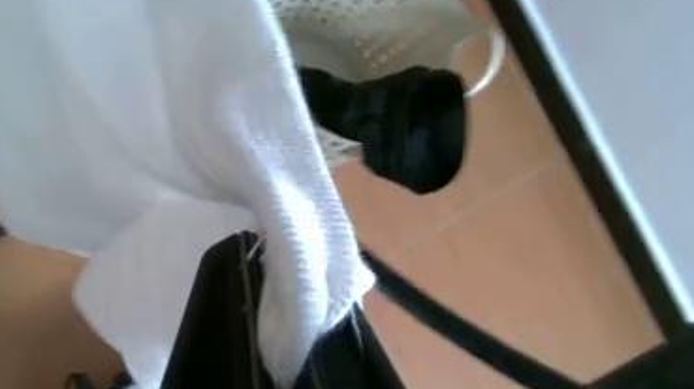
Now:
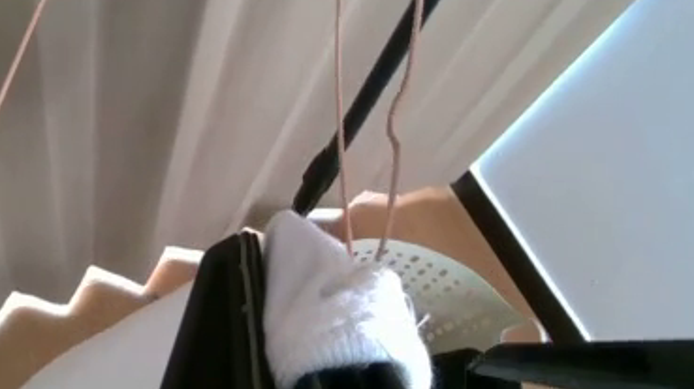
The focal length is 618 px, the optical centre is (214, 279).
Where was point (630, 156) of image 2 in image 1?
out of view
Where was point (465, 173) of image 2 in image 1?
out of view
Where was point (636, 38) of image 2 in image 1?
out of view
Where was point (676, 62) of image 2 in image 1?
out of view
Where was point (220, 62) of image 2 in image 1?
out of view
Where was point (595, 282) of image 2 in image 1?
out of view
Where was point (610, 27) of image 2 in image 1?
out of view
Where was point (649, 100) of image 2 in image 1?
out of view
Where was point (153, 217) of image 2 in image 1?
out of view
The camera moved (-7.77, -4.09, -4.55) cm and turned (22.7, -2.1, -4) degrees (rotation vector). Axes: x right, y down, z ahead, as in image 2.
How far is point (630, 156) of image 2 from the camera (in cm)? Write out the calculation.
In image 1: out of view, so can't triangulate
Depth by eye ≈ 136.0 cm
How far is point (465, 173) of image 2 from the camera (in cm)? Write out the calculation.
In image 1: out of view, so can't triangulate
Depth by eye ≈ 180.4 cm
